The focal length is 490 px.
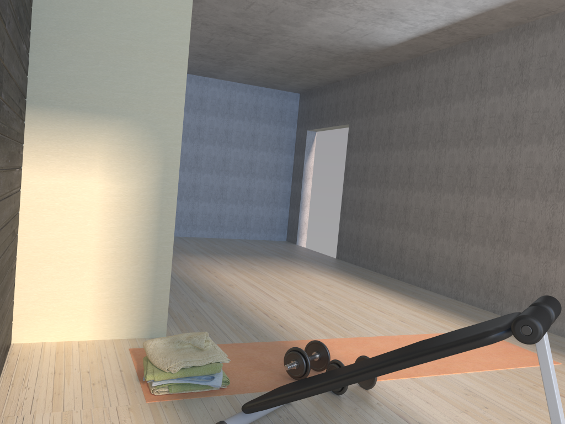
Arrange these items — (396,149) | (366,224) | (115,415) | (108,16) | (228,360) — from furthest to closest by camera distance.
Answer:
(366,224)
(396,149)
(108,16)
(228,360)
(115,415)

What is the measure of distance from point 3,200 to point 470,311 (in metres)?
4.15

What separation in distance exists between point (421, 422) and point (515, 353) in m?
1.57

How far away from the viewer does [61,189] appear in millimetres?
2840

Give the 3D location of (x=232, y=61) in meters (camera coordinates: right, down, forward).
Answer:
(-0.72, -2.18, 7.08)

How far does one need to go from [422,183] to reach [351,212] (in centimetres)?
158

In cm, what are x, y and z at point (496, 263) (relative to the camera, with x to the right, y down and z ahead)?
(207, 50, 474)

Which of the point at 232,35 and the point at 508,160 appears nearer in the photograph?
the point at 508,160

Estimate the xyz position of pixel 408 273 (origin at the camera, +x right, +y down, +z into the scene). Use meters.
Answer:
(1.53, 0.75, 5.93)

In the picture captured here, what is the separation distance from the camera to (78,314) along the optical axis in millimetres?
2938

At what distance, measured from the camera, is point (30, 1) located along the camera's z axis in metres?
2.57

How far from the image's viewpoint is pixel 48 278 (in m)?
2.85

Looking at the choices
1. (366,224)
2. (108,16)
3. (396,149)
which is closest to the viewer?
(108,16)

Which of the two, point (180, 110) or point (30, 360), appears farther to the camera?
point (180, 110)

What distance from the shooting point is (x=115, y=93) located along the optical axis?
2.91 metres

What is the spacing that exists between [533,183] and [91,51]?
149 inches

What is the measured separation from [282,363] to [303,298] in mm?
1731

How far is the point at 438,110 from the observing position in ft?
18.5

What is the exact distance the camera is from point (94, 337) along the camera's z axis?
2.98 metres

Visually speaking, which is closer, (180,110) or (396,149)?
(180,110)

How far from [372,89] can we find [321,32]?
1711 mm

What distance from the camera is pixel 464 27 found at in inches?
192

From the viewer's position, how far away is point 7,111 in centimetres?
197
